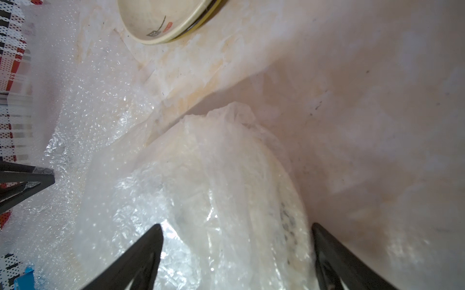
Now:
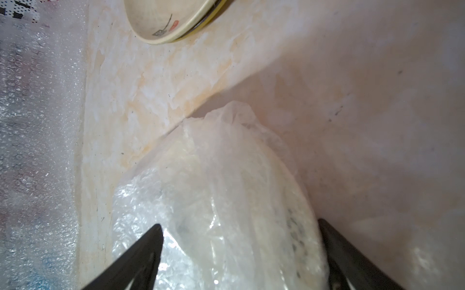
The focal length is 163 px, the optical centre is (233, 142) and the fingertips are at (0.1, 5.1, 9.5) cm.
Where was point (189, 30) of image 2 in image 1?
[182, 31]
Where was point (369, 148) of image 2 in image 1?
[344, 138]
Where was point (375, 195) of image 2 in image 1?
[350, 179]
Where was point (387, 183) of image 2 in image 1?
[359, 168]
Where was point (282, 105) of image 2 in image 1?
[269, 101]
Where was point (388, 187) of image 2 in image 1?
[360, 171]
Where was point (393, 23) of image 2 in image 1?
[362, 29]
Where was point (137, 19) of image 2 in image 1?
[131, 20]
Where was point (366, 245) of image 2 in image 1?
[343, 223]
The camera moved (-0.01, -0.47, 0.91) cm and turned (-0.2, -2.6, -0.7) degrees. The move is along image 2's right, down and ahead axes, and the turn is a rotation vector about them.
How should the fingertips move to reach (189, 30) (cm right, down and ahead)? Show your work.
Match in image 1: (182, 31)
Lens distortion: small
Corrected for the turn = (182, 31) rotated by (0.2, 2.6, 0.7) degrees = (191, 31)
Shift in x = 191 - 189 = 2 px, too small to triangulate
Depth ≈ 11.8 cm
Right of the camera ≈ -3.2 cm
Down from the camera ≈ -7.6 cm
Offset = (right, down, depth) - fingertips = (-3.2, -7.6, 11.8) - (0.1, 5.1, 9.5) = (-3.3, -12.7, 2.3) cm
Between the fingers? no
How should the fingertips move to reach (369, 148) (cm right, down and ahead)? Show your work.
Match in image 1: (344, 138)
Lens distortion: small
Corrected for the turn = (344, 138) rotated by (0.2, 2.6, 0.7) degrees = (355, 139)
Shift in x = 355 - 369 = -14 px
Pixels from centre = 355 - 233 = 122 px
Depth = (focal length * move right - pixels from centre * move ahead) / shift = (163 * (-0.01) - 122 * 0.91) / (-14) = (-1.63 - 111.02) / (-14) = -112.65 / (-14) = 8.0 cm
Right of the camera = (x - centre x) * depth / focal length = (369 - 233) * 8.0 / 163 = 6.7 cm
Down from the camera = (y - centre y) * depth / focal length = (148 - 142) * 8.0 / 163 = 0.3 cm
Offset = (right, down, depth) - fingertips = (6.7, 0.3, 8.0) - (0.1, 5.1, 9.5) = (6.6, -4.8, -1.5) cm
Between the fingers? no
